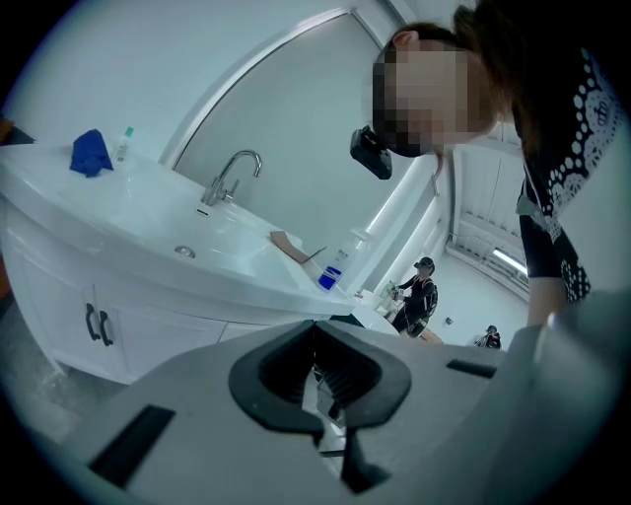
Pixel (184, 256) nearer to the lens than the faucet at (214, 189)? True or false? True.
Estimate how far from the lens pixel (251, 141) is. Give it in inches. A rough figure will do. It's 25 inches away.
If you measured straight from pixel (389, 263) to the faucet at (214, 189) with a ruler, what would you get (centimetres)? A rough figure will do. It comes to 232 centimetres.
